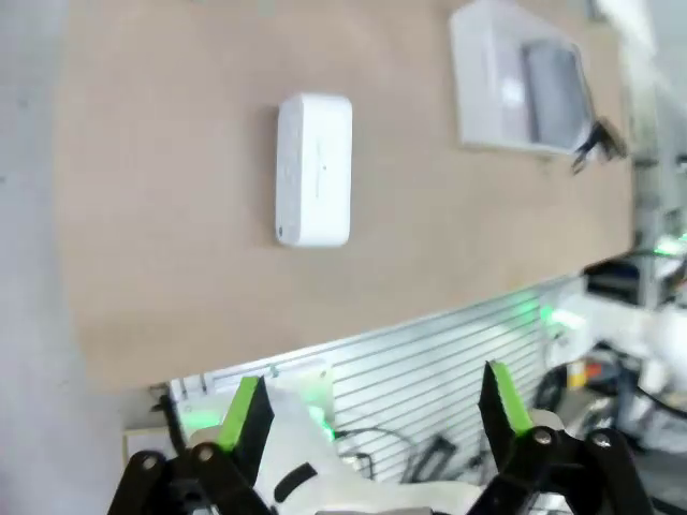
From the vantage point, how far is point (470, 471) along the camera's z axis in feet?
2.79

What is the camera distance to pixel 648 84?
1372mm

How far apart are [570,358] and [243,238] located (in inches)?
35.40

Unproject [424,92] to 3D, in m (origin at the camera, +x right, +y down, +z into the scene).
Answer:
(0.103, -0.217, 0.455)

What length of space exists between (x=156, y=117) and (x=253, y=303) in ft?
0.67

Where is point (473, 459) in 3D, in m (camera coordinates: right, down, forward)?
(0.324, 0.487, 0.847)

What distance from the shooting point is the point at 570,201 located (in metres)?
0.66

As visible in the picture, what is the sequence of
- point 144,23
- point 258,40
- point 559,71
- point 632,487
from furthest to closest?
point 559,71, point 258,40, point 144,23, point 632,487

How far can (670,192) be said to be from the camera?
1392mm

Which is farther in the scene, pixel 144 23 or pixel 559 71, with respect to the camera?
pixel 559 71

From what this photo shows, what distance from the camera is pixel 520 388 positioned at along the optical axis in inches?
35.19

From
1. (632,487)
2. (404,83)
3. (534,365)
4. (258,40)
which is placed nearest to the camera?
(632,487)

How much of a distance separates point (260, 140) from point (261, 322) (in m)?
0.18

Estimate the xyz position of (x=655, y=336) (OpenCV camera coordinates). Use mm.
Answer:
(675, 157, 640)

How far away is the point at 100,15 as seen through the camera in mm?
261

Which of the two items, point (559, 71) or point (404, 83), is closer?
point (404, 83)

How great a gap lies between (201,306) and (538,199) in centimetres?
54.6

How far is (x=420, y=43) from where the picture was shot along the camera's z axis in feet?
1.45

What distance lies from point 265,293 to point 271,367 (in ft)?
0.66

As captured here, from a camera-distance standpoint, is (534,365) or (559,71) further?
(534,365)

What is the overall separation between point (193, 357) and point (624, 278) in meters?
2.20

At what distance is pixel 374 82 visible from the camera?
417 mm

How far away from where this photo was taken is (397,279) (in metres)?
0.47
